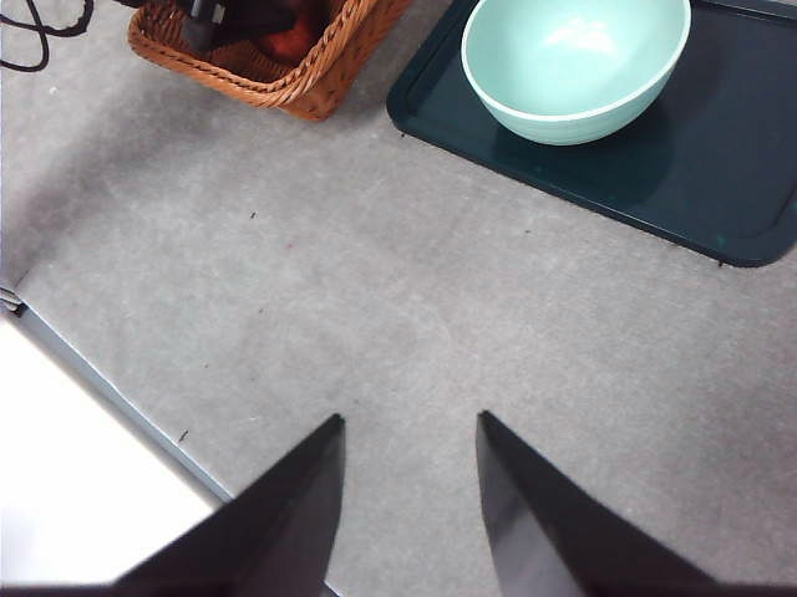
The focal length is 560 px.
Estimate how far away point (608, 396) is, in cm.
28.9
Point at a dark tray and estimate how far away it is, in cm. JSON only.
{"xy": [701, 173], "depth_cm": 31.5}
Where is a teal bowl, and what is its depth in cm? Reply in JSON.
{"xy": [563, 71], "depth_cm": 36.4}
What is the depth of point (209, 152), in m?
0.446
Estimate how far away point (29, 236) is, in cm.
47.5
